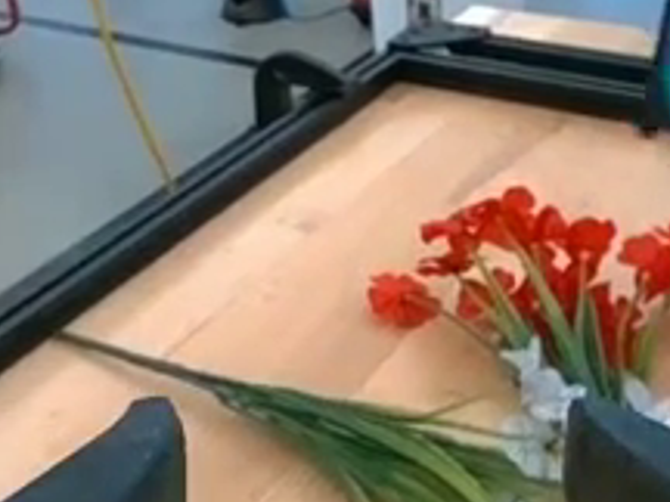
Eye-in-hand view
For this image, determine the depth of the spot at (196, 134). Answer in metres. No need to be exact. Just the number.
2.9
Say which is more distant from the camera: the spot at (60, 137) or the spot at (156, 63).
spot at (156, 63)
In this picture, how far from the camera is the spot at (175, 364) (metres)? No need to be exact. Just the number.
0.5
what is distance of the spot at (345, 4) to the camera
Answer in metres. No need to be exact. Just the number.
3.7
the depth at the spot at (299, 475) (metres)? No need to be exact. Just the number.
0.4
